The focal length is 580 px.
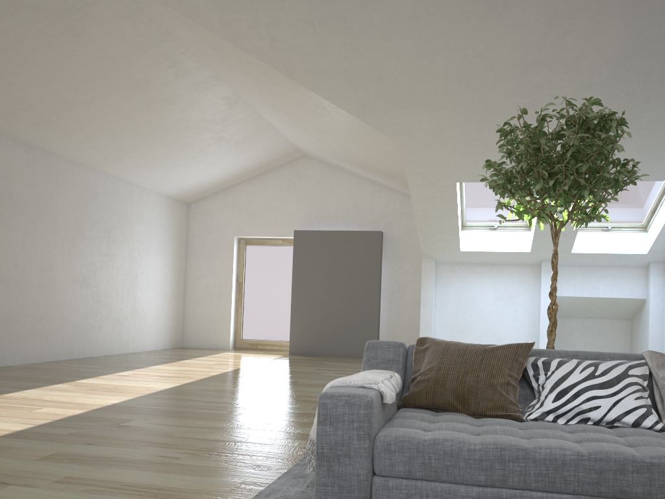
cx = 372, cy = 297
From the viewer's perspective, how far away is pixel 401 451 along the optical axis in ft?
6.53

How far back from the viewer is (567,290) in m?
8.97

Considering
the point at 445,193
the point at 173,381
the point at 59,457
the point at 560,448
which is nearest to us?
the point at 560,448

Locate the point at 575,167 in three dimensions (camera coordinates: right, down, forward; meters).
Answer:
(0.99, -0.64, 2.82)

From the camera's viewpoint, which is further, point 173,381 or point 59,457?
point 173,381

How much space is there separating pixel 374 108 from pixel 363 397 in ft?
15.5

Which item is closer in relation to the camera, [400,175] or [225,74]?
[225,74]

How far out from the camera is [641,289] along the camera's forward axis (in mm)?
8761

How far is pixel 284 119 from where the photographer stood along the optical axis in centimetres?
820

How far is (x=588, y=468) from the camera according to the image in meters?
1.87

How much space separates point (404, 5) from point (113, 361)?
6003 millimetres

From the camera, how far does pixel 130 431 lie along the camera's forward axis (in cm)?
372

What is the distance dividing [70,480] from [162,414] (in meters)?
1.69

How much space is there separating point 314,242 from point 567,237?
172 inches

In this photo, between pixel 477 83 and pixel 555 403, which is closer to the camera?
pixel 555 403

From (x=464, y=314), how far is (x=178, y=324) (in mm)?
5428

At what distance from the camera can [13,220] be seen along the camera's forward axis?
23.2 ft

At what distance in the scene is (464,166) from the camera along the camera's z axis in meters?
6.92

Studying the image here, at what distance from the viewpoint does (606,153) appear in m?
2.76

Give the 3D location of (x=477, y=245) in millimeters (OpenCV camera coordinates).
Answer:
(1619, -791, 8866)

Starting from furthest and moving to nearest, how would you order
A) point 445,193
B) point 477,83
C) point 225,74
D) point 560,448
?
point 445,193, point 225,74, point 477,83, point 560,448

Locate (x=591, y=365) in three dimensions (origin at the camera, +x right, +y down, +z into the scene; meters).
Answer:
(0.93, 0.29, 2.46)

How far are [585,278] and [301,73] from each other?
5.45 metres
